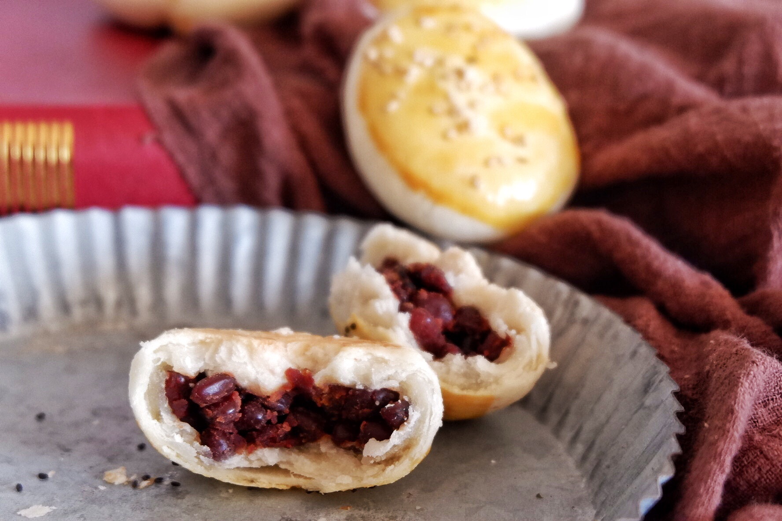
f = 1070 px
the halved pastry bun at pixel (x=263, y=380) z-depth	8 inches
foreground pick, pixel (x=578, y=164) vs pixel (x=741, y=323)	pixel (x=741, y=323)
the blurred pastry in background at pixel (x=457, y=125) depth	11 inches
